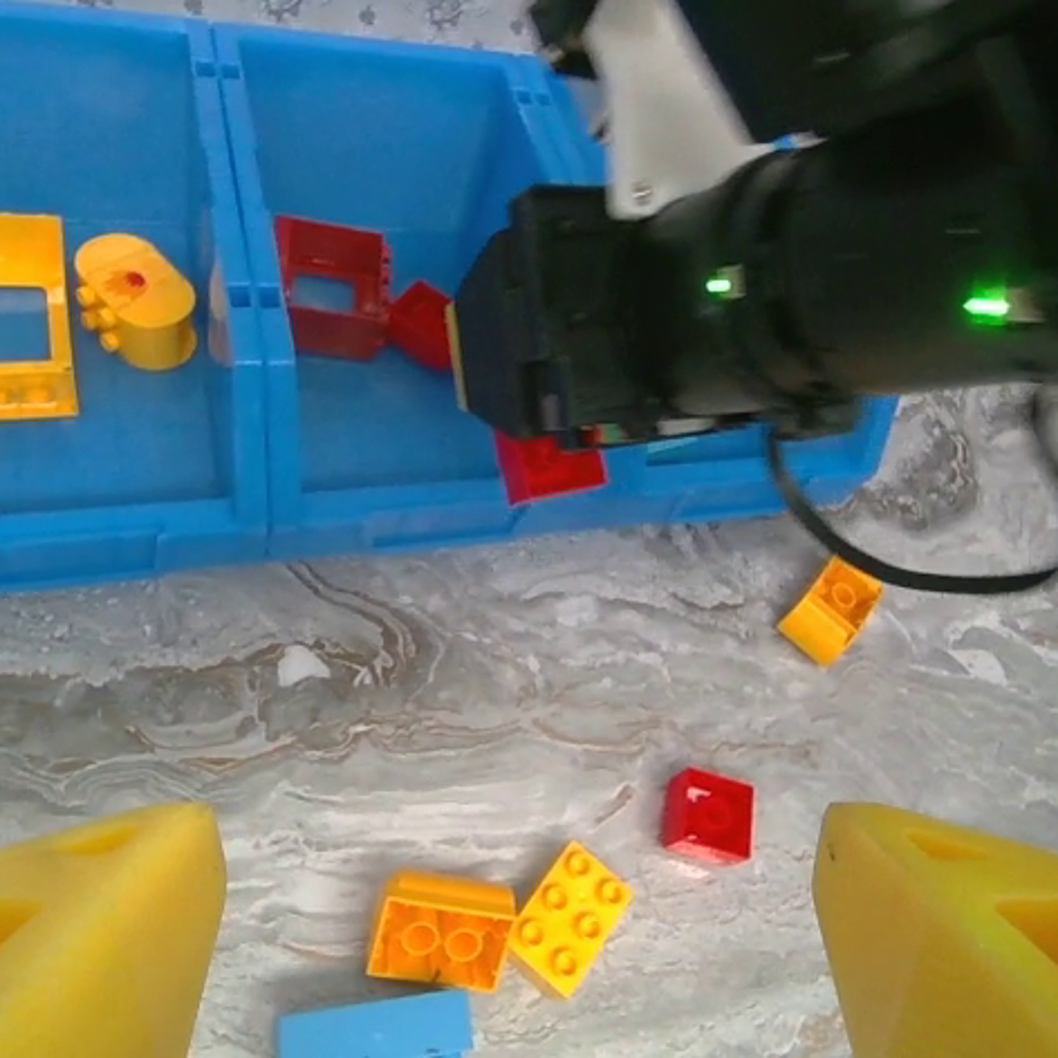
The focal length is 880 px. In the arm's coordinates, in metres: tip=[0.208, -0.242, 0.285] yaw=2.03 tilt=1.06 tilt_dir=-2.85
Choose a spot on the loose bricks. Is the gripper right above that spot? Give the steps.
Loose bricks: at (444, 931)
Going straight down, the gripper lands at: (302, 1021)
Error right in the image: about 0.047 m
Error up in the image: about 0.030 m
Image right, in the arm's axes = (cos(yaw), sin(yaw)) = (cos(2.03), sin(2.03)) = (-0.443, 0.896)
Image up, in the arm's axes = (-sin(yaw), cos(yaw)) = (-0.896, -0.443)
Move = error right * image right + error up * image up = 0.047 * (-0.443, 0.896) + 0.030 * (-0.896, -0.443) = (-0.048, 0.029) m
Target = tip + move = (0.208, -0.242) + (-0.048, 0.029) = (0.160, -0.213) m
Length of the move = sqrt((-0.048)^2 + 0.029^2) = 0.056 m
Lined up (within 0.02 m)? 0.056 >= 0.02, so no
